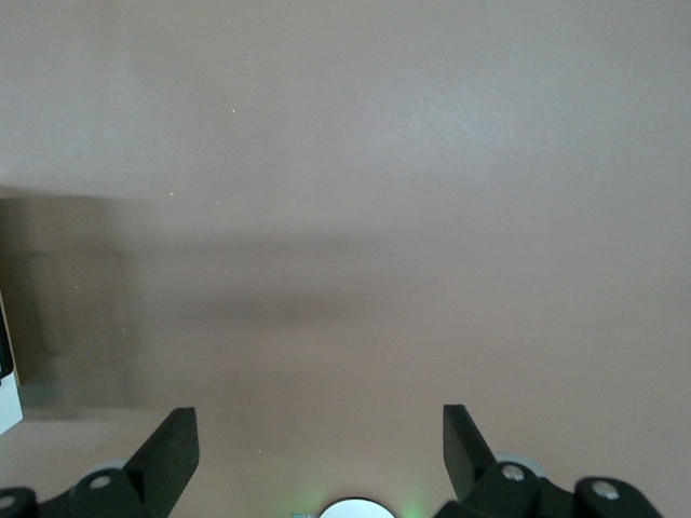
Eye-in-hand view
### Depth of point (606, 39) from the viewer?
Depth: 0.532 metres.

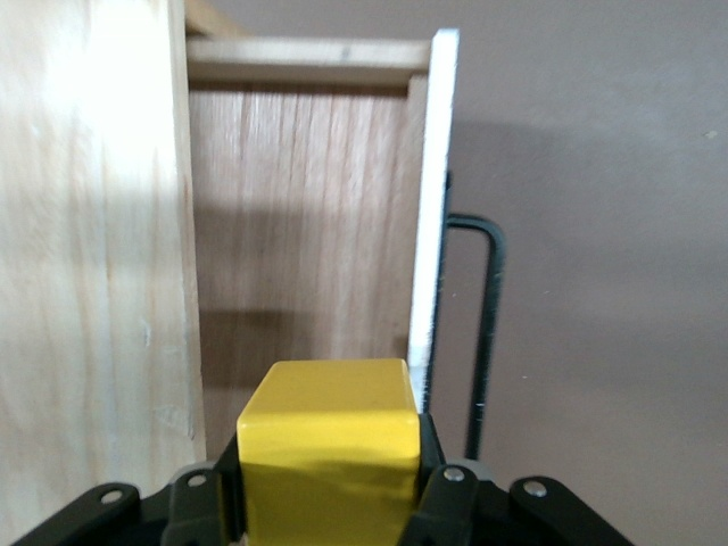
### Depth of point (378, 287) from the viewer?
Depth: 0.250 metres.

